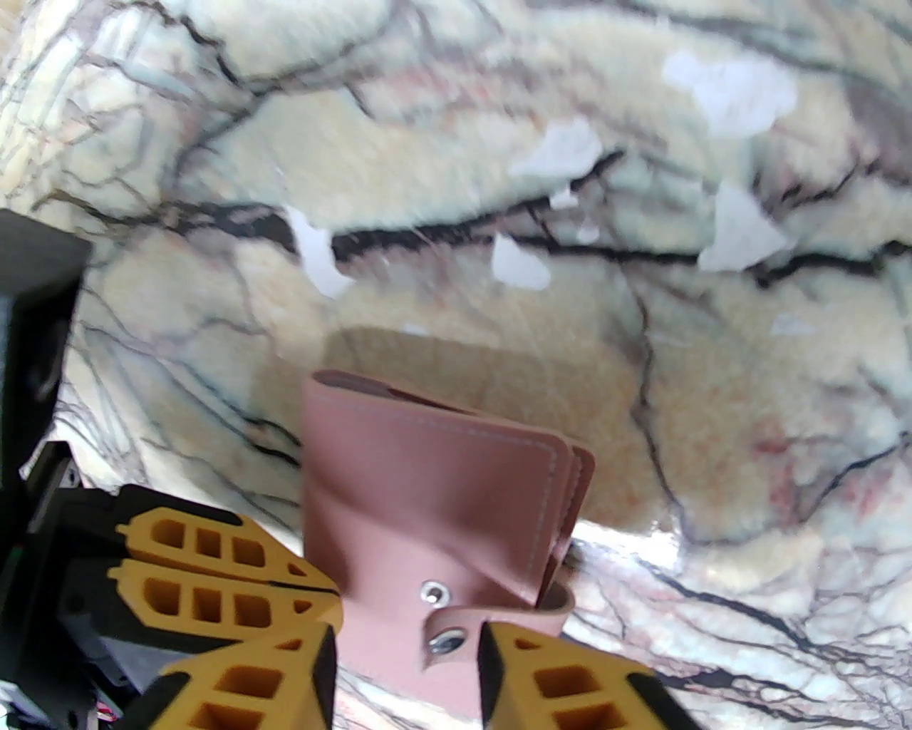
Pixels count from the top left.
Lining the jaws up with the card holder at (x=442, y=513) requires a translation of 0.2 inches to the right and 0.2 inches up.
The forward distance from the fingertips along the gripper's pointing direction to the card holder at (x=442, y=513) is 0.9 inches.
